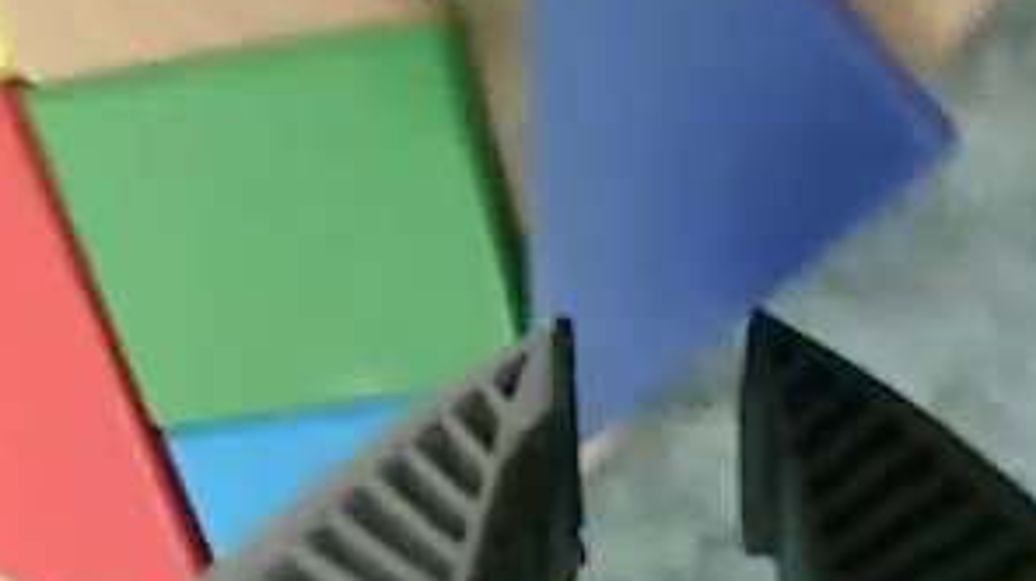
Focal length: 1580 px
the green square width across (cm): 3.6
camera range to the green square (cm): 13.5
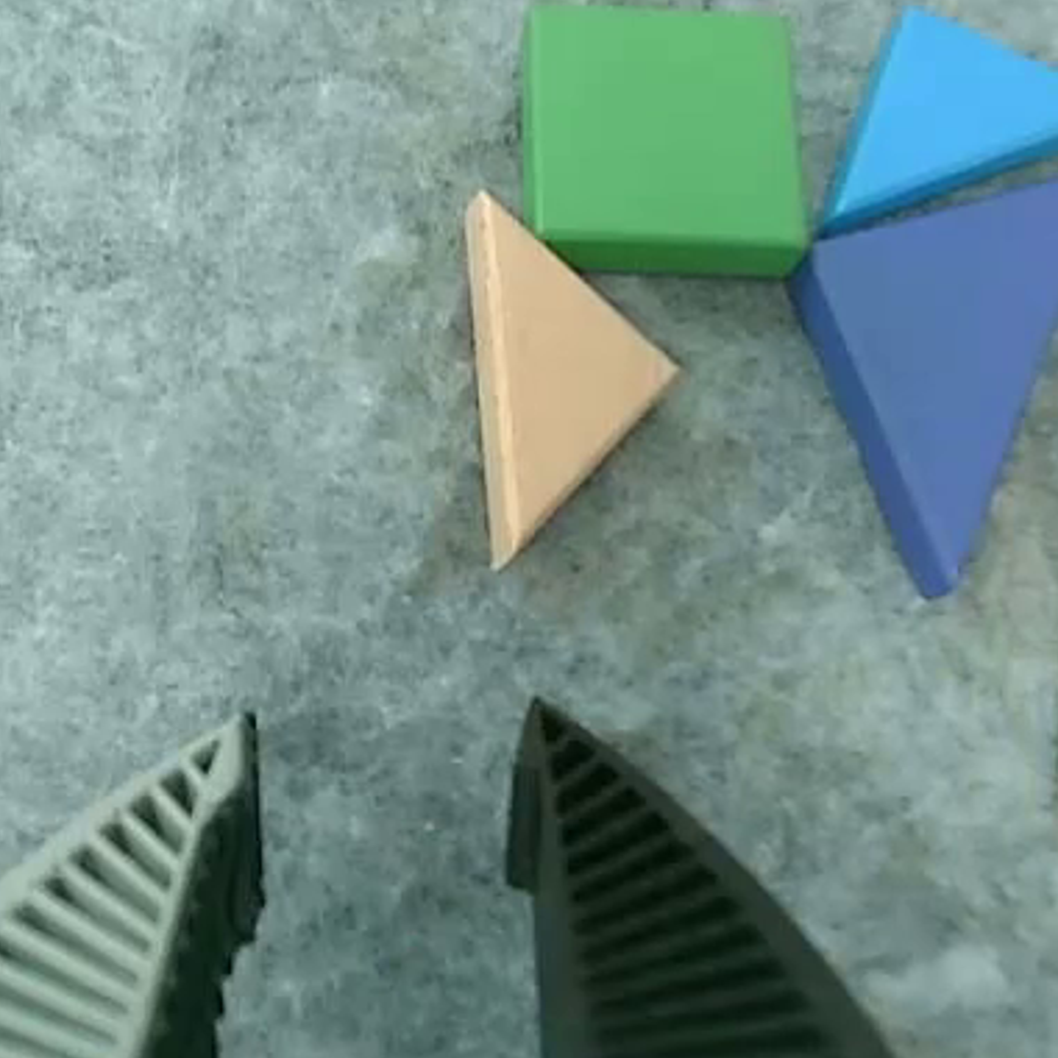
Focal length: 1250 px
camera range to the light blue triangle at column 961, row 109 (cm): 16.8
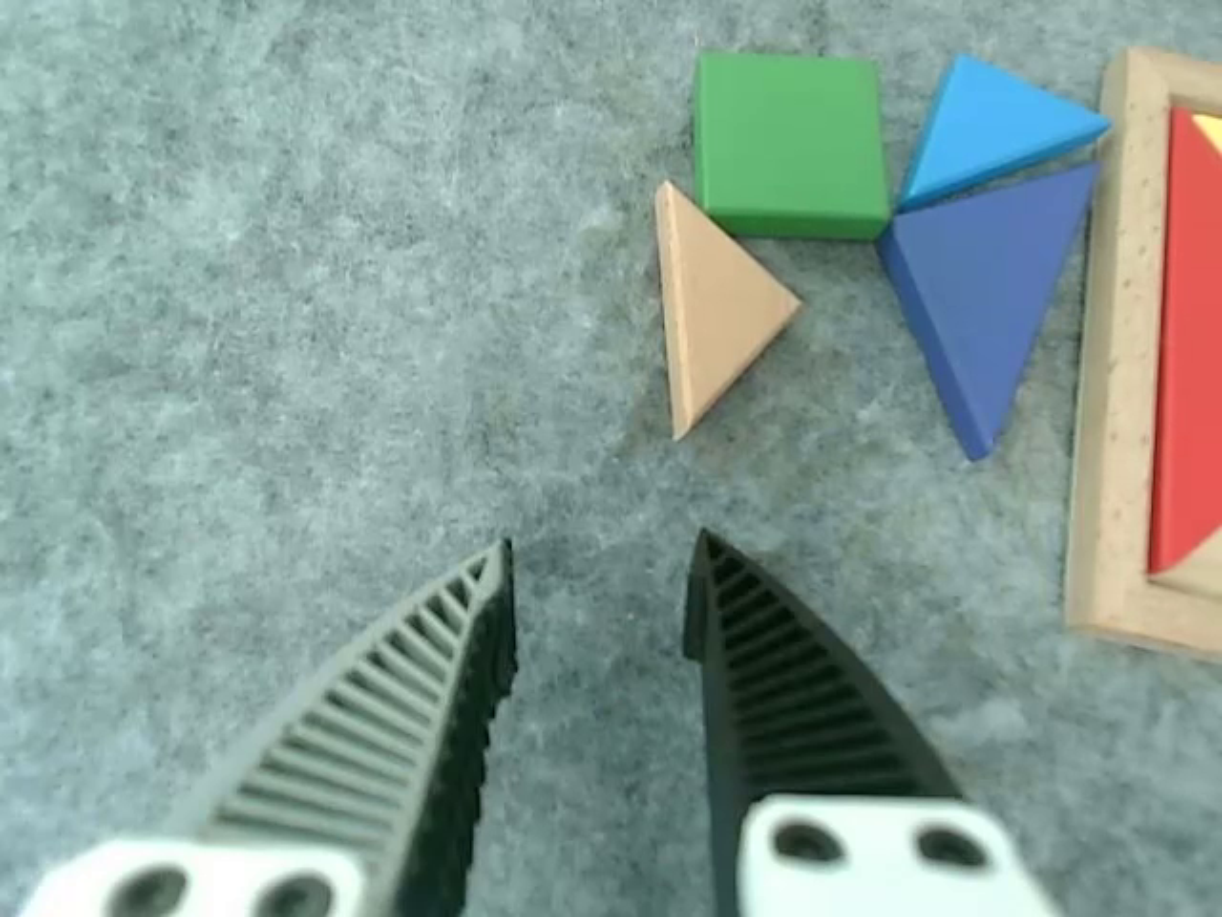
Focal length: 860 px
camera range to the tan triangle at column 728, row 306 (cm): 15.3
